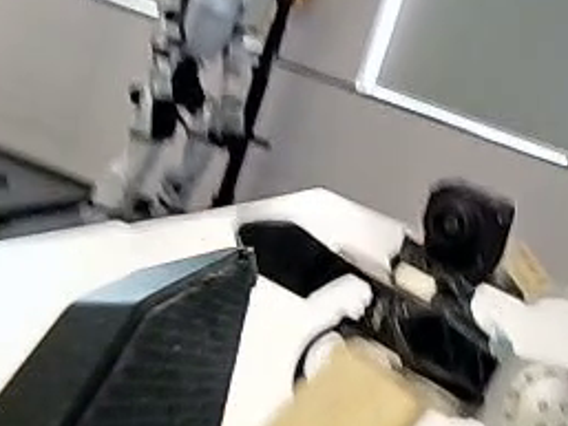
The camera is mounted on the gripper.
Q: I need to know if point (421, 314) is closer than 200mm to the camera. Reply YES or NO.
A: NO.
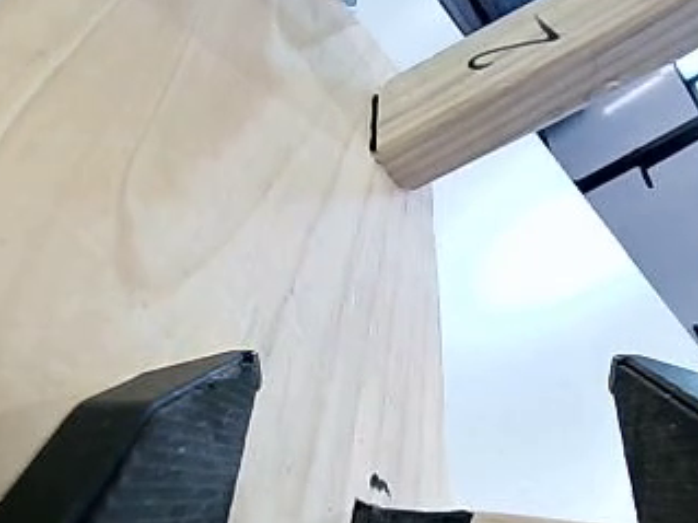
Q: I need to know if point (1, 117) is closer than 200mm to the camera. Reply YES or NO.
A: YES.
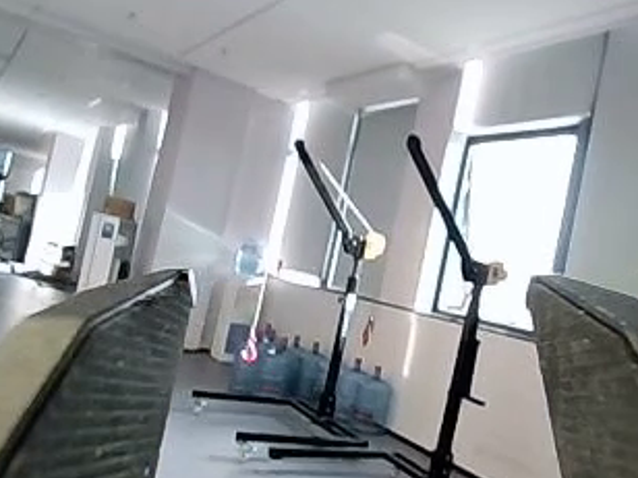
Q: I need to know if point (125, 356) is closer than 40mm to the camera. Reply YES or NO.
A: NO.
